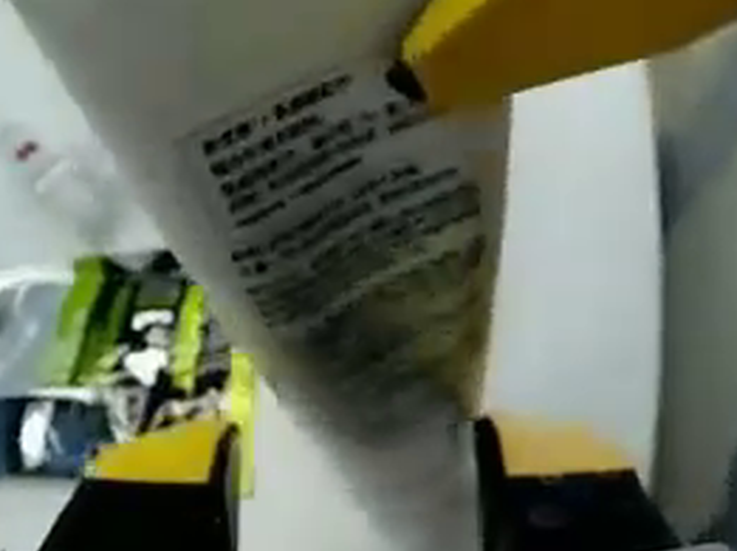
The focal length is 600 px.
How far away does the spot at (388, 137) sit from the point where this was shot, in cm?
6.8

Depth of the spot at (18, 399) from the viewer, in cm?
22.1

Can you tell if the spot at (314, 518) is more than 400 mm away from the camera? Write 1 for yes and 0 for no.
0

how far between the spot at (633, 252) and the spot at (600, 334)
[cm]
4.4

